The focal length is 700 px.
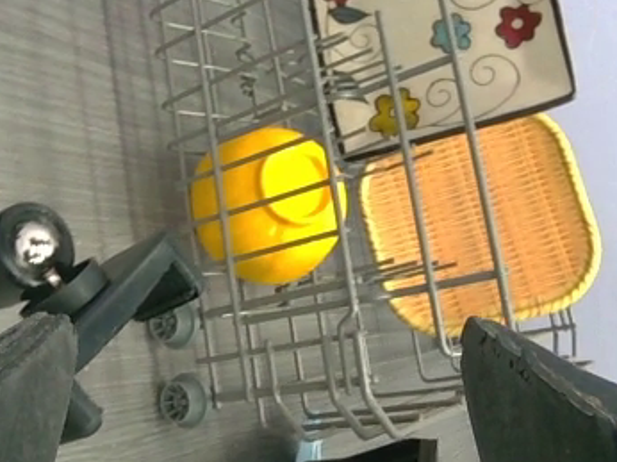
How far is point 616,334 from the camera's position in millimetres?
870

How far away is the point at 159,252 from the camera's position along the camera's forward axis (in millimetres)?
218

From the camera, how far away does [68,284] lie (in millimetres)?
196

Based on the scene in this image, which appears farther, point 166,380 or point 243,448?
point 243,448

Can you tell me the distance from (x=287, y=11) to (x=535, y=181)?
289 millimetres

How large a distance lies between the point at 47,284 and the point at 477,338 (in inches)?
4.92

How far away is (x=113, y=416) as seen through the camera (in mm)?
421

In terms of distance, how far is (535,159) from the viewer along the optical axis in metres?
0.651

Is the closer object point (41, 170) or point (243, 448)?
point (41, 170)

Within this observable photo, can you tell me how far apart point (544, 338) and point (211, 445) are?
0.547 m

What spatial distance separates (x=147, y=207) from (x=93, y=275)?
29.8 centimetres

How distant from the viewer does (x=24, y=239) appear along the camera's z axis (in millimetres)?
195

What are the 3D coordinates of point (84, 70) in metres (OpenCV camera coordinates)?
(-0.154, -0.110, 0.475)

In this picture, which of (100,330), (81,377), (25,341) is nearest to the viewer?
(25,341)

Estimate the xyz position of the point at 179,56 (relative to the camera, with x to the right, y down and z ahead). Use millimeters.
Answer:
(-105, -141, 563)

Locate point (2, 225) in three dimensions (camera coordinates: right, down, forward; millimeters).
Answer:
(-85, -1, 191)

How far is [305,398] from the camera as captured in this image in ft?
1.753

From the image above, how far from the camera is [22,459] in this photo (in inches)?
4.41

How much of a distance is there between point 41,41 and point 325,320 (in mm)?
343

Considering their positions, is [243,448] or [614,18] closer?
[243,448]

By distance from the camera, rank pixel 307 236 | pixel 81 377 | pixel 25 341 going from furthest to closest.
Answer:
pixel 307 236
pixel 81 377
pixel 25 341

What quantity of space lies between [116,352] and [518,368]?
0.362 metres

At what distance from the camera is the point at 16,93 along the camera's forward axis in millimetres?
423
